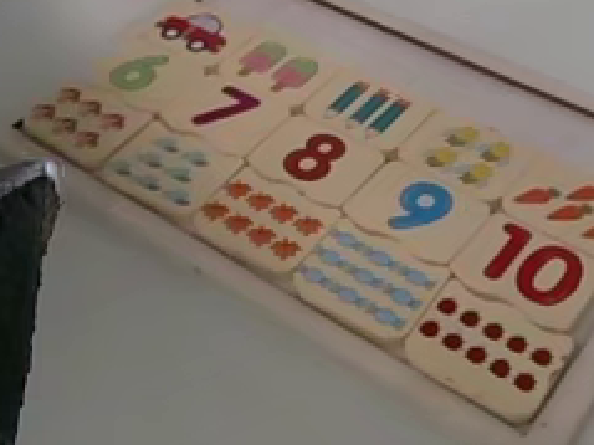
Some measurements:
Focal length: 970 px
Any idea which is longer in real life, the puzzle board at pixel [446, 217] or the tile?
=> puzzle board
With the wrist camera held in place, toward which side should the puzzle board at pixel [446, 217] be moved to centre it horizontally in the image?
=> left
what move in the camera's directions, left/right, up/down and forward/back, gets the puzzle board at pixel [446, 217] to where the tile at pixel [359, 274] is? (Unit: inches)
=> 1.0 left / 0.5 down / 0.5 back
